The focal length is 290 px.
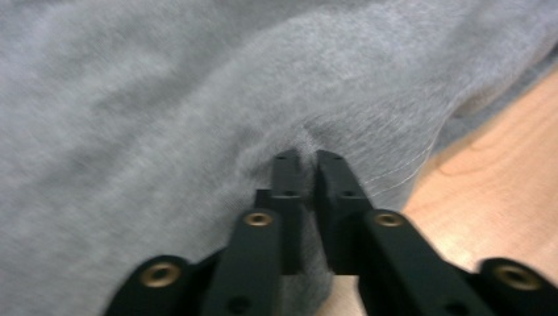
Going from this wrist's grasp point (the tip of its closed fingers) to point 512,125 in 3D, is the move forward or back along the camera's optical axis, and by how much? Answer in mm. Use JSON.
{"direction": "forward", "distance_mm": 25}

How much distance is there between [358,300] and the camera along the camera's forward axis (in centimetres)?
8.7

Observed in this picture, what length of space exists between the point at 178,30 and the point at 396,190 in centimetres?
10.5

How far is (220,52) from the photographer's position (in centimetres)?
11.9

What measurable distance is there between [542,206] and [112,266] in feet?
0.56

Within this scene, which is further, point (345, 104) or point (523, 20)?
point (523, 20)

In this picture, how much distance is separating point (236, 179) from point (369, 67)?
73 mm

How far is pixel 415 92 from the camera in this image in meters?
0.12

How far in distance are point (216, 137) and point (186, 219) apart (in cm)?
3.0

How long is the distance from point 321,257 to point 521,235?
3.59 inches

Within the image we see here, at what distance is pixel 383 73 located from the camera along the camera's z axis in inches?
4.72

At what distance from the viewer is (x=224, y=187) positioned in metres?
0.10

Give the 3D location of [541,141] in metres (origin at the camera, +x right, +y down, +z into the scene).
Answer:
(0.126, -0.008, 0.136)

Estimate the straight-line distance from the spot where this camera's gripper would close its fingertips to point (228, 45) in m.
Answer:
0.06

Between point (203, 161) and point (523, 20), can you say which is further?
point (523, 20)

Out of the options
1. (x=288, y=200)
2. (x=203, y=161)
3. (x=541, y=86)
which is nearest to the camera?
(x=288, y=200)

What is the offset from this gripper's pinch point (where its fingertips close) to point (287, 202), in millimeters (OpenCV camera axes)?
(-7, 4, -36)

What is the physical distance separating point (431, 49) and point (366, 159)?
0.07 m

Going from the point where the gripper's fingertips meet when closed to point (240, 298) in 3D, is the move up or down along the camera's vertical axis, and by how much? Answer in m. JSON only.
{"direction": "down", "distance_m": 0.017}

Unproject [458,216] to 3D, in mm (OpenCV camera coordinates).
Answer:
(75, 24, 119)

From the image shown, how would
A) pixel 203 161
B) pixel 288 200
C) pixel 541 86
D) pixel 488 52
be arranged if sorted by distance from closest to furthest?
pixel 288 200 → pixel 203 161 → pixel 488 52 → pixel 541 86

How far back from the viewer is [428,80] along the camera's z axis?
0.12 m

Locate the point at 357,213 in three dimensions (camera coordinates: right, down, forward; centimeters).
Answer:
(2.1, 1.5, 7.5)

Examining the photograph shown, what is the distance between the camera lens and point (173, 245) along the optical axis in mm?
91

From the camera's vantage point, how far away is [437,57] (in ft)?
0.41

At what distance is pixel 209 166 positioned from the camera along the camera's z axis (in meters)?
0.10

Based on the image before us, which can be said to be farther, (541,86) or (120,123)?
(541,86)
